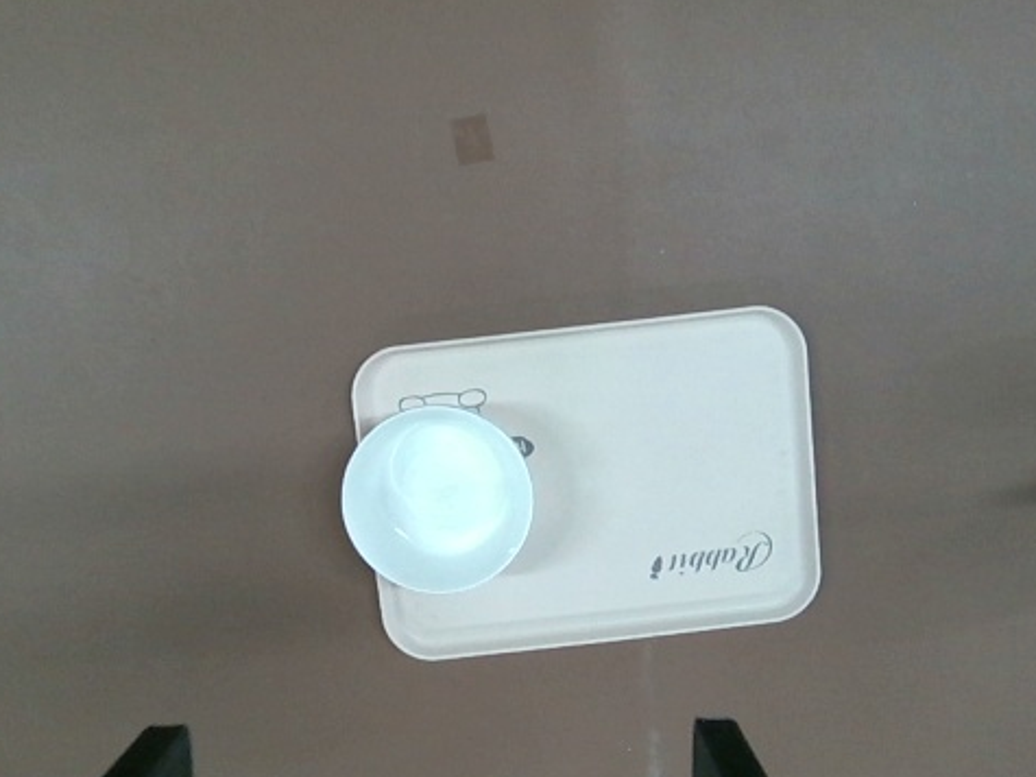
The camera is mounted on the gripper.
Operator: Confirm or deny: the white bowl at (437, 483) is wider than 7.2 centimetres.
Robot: Yes.
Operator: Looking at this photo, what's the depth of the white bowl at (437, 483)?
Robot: I'd estimate 0.564 metres.
